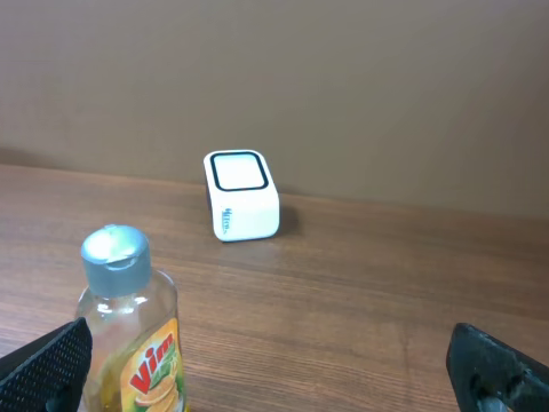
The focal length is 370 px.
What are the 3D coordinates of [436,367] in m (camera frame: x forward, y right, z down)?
(0.323, 0.141, 0.141)

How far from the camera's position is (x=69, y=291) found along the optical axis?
1.279 ft

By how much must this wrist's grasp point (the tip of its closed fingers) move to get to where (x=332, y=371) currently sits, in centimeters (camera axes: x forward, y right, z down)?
(22.0, 5.0, 10.6)

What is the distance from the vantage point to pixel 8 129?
0.687 m

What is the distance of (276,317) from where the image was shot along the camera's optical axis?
37.0 centimetres

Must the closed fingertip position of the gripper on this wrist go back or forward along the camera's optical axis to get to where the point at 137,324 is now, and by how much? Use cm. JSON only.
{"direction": "forward", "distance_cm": 9.5}

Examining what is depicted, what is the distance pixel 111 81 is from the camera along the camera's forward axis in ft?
2.005

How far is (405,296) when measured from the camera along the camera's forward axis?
16.03 inches

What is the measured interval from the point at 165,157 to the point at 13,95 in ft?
0.975

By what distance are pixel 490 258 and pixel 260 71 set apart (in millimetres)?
415

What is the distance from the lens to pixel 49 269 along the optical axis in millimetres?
423

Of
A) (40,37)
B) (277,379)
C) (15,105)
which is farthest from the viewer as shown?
(15,105)

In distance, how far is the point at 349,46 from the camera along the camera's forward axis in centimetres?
52.8

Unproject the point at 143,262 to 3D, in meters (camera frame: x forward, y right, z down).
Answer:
(0.183, -0.065, 0.028)

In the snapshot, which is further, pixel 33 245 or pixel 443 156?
pixel 443 156

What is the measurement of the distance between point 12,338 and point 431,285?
431 mm

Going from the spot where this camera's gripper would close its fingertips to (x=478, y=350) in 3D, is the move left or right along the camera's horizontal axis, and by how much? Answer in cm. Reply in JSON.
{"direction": "right", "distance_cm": 4.7}

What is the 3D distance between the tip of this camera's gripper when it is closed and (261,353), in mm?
253

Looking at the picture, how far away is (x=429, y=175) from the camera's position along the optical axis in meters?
0.593

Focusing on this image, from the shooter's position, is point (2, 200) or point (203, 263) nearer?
point (203, 263)

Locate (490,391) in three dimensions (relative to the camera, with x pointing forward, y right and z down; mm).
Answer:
(79, 46, 40)

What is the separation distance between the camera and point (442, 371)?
0.319 meters

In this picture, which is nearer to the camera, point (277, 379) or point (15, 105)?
point (277, 379)

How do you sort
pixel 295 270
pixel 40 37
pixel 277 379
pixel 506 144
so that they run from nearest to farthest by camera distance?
1. pixel 277 379
2. pixel 295 270
3. pixel 506 144
4. pixel 40 37

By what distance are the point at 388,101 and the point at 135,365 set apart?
1.625ft

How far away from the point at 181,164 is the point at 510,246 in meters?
0.530

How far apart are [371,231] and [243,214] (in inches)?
7.48
